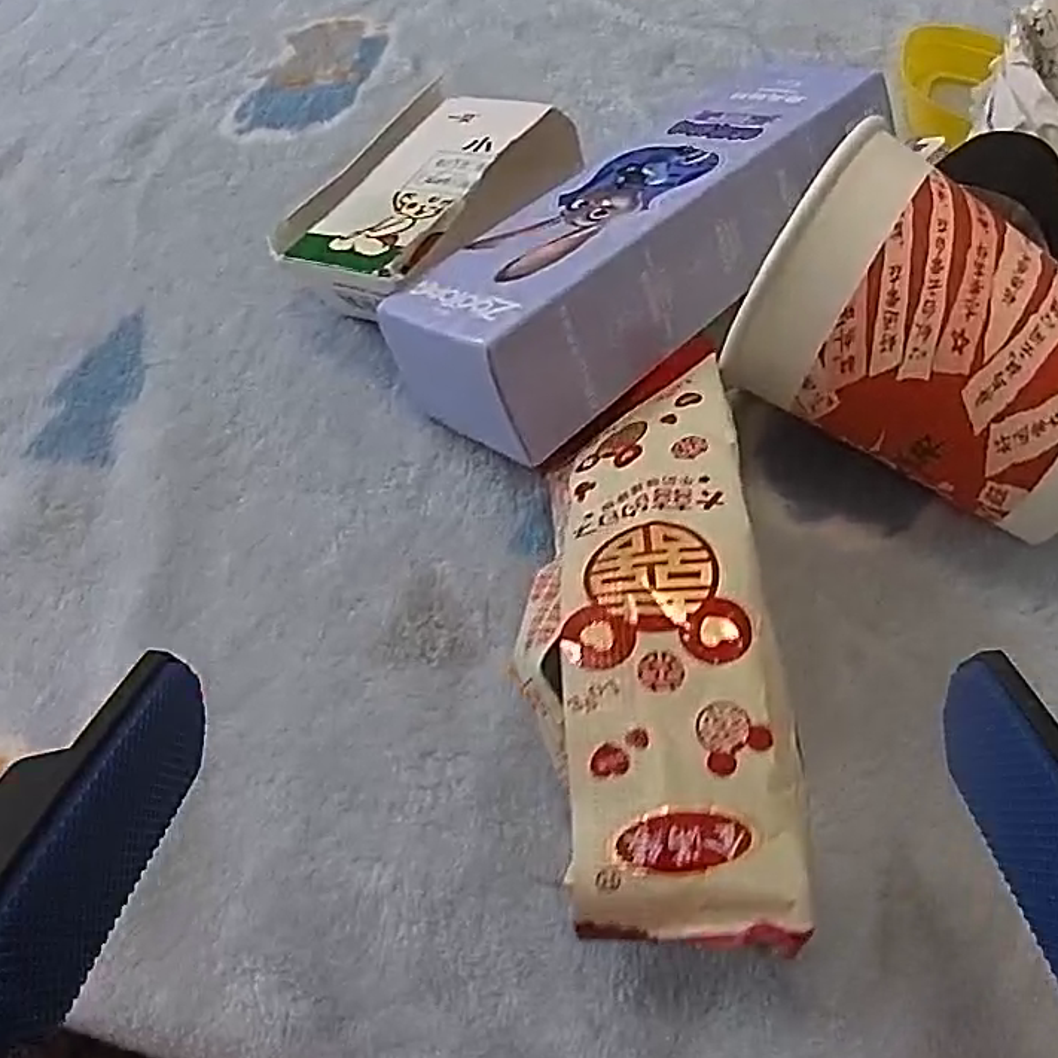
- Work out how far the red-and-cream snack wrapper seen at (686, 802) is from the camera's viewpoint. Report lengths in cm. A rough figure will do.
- roughly 12 centimetres
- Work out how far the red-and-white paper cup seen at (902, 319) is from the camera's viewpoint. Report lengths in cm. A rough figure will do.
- roughly 16 centimetres
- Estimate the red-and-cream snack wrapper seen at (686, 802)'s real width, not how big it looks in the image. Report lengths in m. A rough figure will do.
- roughly 0.03 metres
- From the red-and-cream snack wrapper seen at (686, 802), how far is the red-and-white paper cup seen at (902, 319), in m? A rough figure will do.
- roughly 0.10 metres
